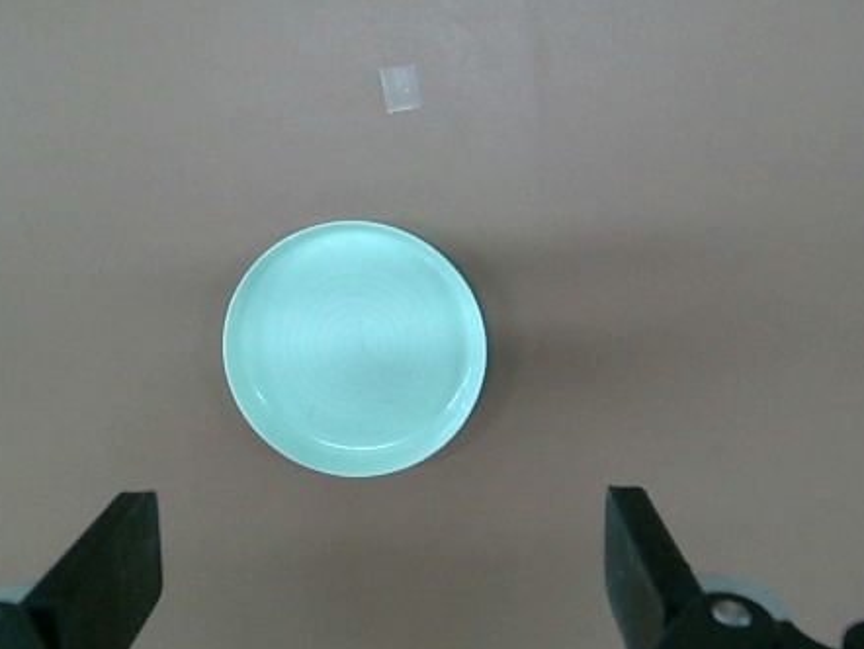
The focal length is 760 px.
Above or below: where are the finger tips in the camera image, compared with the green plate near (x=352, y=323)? below
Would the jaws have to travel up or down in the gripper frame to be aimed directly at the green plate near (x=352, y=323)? down
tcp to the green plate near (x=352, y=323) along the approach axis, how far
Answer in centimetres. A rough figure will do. about 37 cm
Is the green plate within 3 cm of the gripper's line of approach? no
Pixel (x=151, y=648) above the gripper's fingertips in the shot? no
